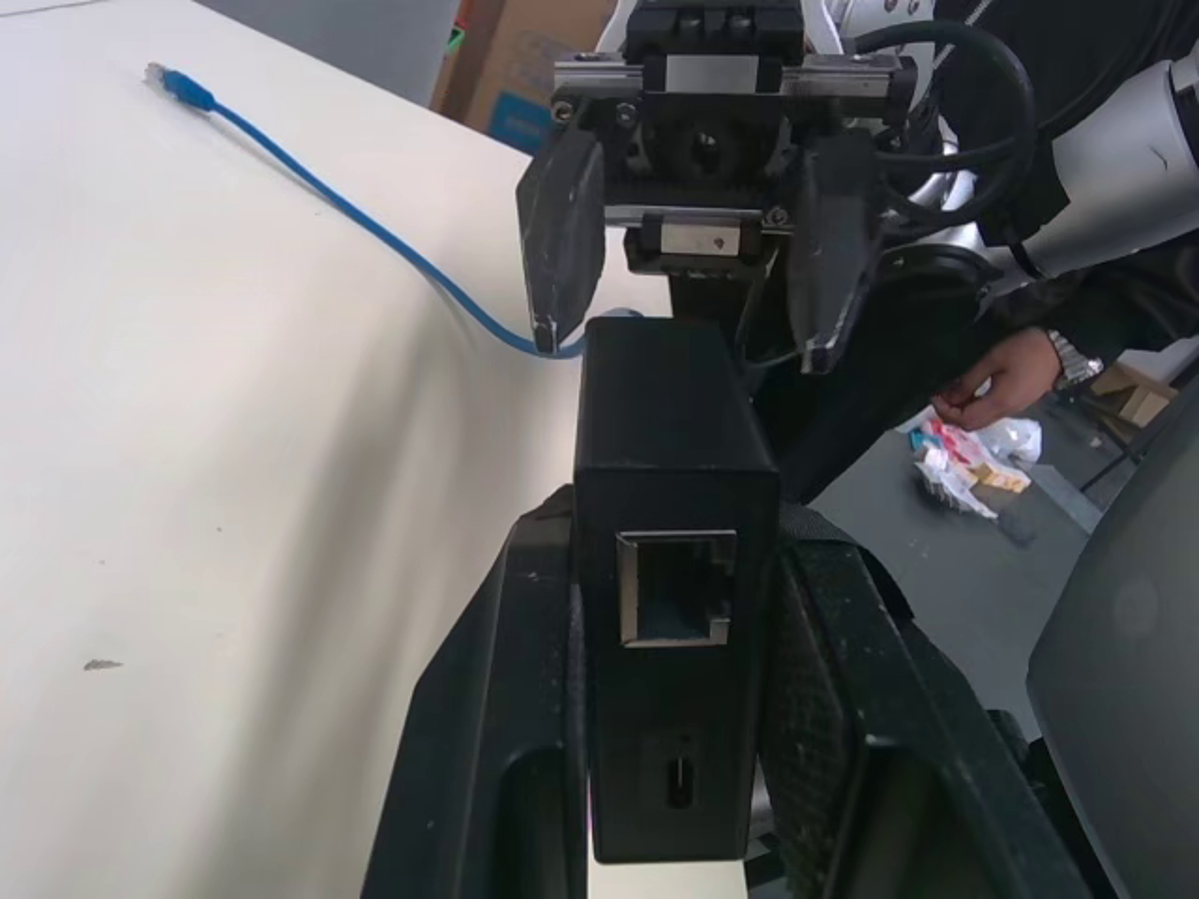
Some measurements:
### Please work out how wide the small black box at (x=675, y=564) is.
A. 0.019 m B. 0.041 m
A

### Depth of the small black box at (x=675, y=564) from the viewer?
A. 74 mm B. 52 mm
A

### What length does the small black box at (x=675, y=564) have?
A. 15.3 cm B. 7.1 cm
B

